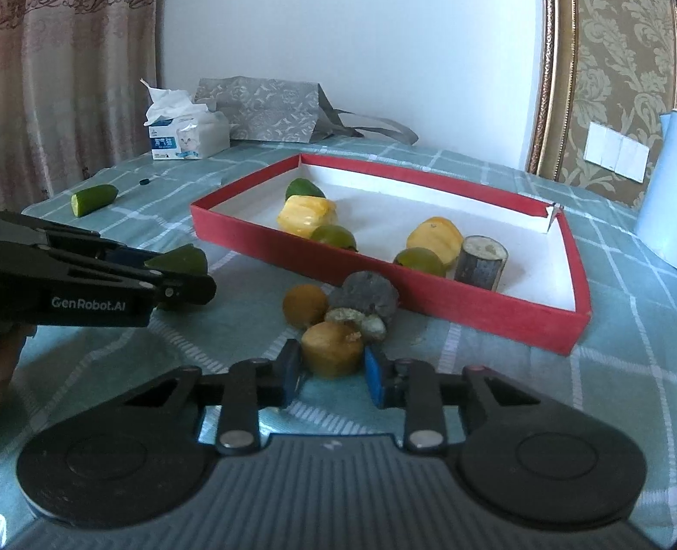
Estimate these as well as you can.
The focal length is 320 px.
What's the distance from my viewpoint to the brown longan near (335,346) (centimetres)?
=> 13.7
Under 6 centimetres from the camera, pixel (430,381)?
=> No
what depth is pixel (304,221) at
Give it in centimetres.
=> 25.9
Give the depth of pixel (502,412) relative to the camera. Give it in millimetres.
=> 62
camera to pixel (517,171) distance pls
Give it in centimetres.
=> 54.7
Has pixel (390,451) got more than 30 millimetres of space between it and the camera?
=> Yes
